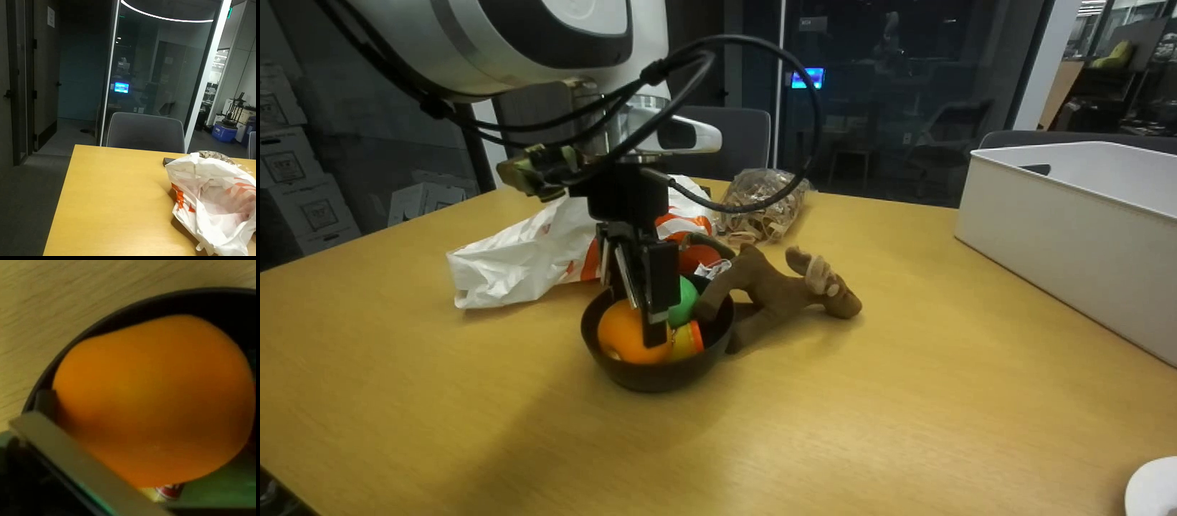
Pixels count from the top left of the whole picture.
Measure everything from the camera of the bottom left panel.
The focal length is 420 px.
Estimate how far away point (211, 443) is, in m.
0.141
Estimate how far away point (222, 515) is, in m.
0.091
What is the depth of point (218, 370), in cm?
14.4
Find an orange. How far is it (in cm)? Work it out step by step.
Location: (159, 394)
Edge pixels: (133, 325), (180, 484)
Span in pixels = sqrt((180 - 133)**2 + (484 - 325)**2) = 166 px
True span ~ 5.9 cm
Depth = focal length * true span / span in pixels = 420 * 5.9 / 166 = 14.9 cm
